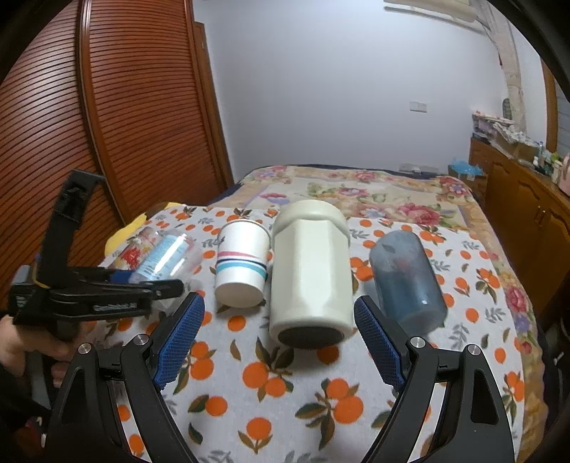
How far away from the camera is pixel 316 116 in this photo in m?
1.794

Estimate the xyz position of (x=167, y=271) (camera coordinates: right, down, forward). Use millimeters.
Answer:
(-113, 36, 202)

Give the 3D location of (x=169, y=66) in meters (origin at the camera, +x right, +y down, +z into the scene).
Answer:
(-0.553, -0.864, 0.755)

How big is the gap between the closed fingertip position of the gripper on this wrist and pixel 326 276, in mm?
53

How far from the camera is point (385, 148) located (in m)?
1.760

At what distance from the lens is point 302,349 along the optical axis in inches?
7.38

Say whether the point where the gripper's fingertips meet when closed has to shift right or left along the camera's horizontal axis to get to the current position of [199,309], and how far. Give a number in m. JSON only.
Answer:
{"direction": "left", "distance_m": 0.044}

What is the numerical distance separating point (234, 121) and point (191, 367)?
233.2 centimetres

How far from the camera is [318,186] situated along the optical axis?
112.9 centimetres

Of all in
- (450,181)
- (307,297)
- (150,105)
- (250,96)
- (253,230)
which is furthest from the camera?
(250,96)

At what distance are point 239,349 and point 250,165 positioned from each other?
2.327 metres

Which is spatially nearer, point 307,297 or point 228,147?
point 307,297

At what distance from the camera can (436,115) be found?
4.518ft

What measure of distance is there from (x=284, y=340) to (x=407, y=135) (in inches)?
83.33

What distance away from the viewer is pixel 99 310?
105 millimetres

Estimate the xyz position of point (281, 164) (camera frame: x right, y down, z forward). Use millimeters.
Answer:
(25, -751, 2204)

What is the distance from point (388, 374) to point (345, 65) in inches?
83.22

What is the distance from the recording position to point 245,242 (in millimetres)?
240

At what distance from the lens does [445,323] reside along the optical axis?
0.172 m

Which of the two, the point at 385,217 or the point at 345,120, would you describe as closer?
the point at 385,217

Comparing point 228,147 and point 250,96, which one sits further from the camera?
point 228,147

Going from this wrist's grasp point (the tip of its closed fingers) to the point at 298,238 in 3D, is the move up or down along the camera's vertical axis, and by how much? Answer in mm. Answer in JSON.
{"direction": "up", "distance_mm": 35}

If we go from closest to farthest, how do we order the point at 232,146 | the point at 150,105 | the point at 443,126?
the point at 150,105 < the point at 443,126 < the point at 232,146

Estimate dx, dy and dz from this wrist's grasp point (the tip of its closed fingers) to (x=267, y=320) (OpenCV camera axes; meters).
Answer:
(-0.013, 0.052, 0.091)

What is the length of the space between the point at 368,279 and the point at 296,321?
5.45 inches

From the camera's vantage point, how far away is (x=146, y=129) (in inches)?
29.76

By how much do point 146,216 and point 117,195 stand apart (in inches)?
9.29
